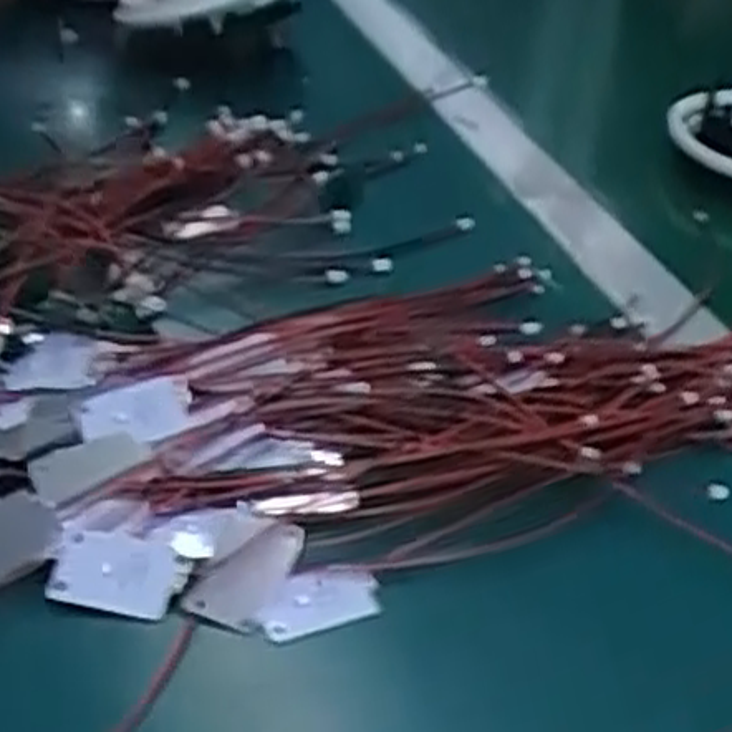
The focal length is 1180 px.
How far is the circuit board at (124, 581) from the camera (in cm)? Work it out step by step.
Edge pixels: (55, 560), (182, 587)
Actual span ≈ 4.1 cm
Span in the image = √((182 − 55)² + (587 − 560)²) = 130 px
Depth = focal length × actual span ÷ span in the image = 1180 × 4.1 ÷ 130 = 37.2 cm
